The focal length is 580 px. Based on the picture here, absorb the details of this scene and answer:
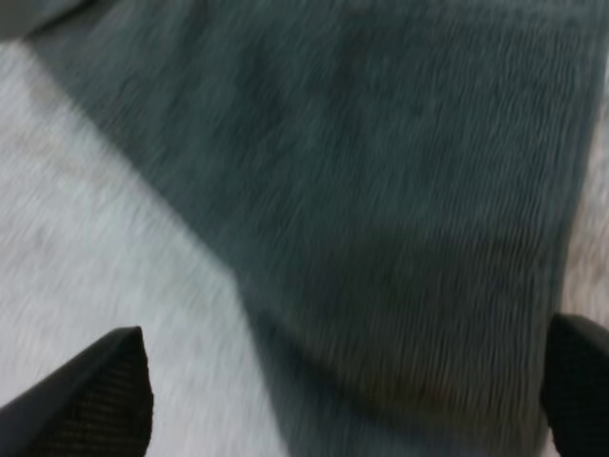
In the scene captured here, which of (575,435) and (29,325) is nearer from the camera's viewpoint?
(575,435)

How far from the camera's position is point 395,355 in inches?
9.12

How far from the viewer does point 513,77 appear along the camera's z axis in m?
0.218

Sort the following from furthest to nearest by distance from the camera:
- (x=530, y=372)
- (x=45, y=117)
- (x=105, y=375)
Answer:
(x=45, y=117) → (x=530, y=372) → (x=105, y=375)

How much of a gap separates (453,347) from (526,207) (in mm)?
60

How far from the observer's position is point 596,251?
0.684 ft

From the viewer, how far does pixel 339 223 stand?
245 mm

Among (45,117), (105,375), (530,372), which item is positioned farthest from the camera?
(45,117)

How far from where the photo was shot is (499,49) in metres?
0.219

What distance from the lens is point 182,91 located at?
26.7 centimetres

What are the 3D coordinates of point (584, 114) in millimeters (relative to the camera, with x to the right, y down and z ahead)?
(97, -44, 209)

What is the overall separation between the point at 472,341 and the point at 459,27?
0.396 feet

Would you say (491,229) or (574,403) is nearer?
(574,403)

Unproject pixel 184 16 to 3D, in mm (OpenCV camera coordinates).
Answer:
(-57, -100, 264)

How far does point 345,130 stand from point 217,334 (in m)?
0.102

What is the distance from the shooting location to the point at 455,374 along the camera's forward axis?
0.738ft

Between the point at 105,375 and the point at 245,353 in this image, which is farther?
the point at 245,353

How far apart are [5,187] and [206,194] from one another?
0.124 metres

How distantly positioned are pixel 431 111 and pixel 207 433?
0.530ft

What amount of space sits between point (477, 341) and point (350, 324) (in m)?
0.050

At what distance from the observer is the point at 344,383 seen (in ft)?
0.718

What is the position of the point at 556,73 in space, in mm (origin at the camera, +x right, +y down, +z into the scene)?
(89, -59, 212)

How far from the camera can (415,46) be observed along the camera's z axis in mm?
231
